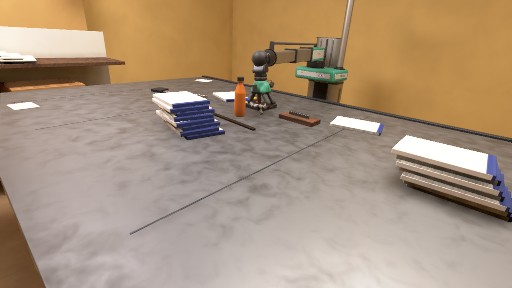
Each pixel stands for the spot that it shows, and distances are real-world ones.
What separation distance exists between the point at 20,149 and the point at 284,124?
916 millimetres

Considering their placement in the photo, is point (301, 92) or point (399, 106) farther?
point (301, 92)

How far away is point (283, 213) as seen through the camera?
55.6 cm

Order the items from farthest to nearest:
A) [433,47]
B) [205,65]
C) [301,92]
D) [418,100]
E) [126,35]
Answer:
[205,65], [301,92], [126,35], [418,100], [433,47]

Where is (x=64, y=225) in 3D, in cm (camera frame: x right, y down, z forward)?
(-36.1, 15.4, 48.8)

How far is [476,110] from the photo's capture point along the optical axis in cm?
229.4

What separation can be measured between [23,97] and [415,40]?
3036 mm

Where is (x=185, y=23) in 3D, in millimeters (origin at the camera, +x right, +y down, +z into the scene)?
(-916, -1566, 3364)

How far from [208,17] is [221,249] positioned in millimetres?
3738

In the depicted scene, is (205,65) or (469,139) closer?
(469,139)

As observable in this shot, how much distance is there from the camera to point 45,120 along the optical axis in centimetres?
102.8

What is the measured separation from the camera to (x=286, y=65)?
11.431ft

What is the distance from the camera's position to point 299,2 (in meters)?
3.140

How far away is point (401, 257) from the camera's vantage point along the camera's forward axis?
45.7cm

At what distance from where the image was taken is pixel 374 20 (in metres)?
2.651

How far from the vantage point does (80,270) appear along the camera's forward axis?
399 millimetres

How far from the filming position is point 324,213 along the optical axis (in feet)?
1.849

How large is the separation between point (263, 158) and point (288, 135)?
0.245 meters

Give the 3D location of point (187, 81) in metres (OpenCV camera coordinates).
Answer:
(-0.546, -0.498, 2.062)

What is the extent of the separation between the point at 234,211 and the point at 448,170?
0.517 metres

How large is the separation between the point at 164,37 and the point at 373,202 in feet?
10.818

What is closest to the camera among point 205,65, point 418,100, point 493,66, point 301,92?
point 493,66

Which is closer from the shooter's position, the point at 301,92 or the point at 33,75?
the point at 33,75
